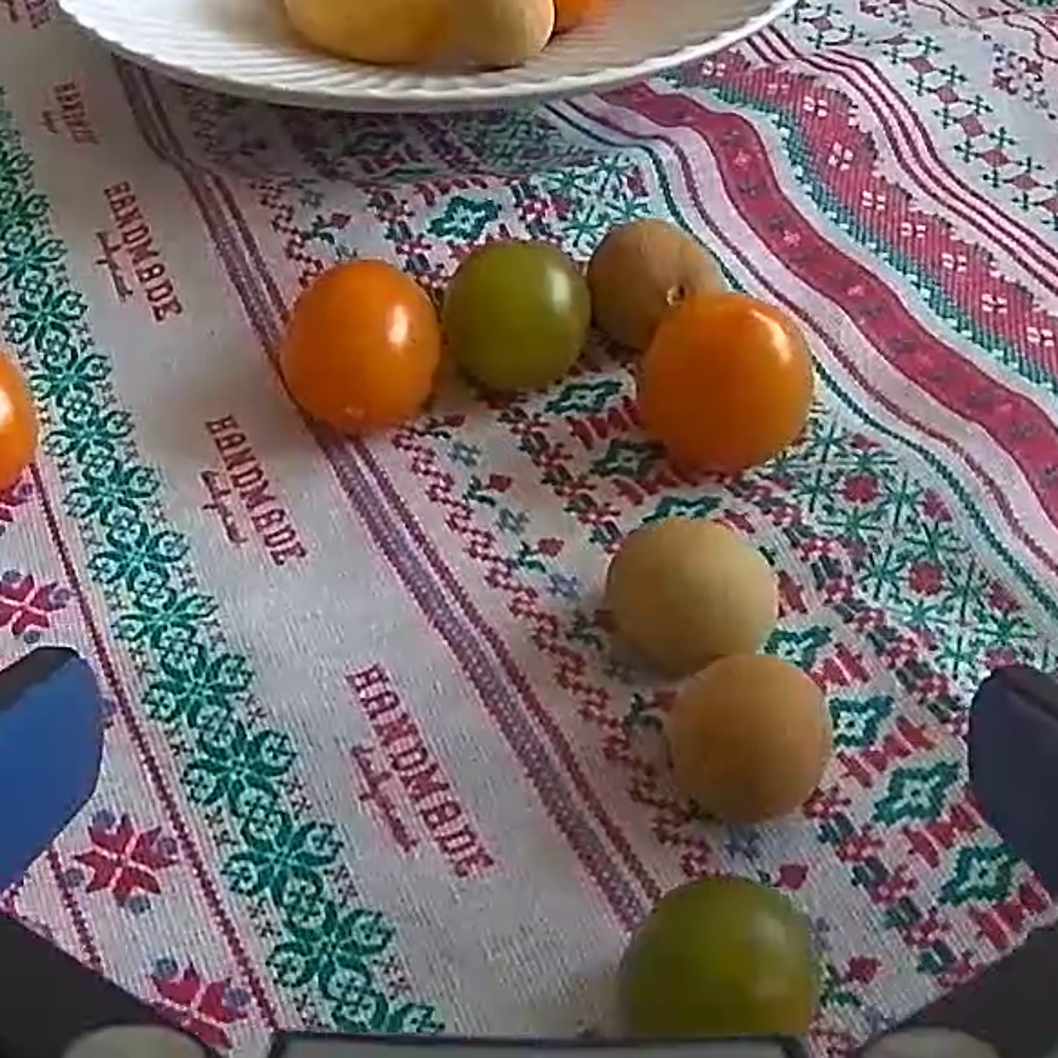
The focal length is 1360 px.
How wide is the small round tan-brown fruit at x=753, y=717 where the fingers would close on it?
2.4 cm.
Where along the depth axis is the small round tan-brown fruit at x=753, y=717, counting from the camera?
19.7 cm.
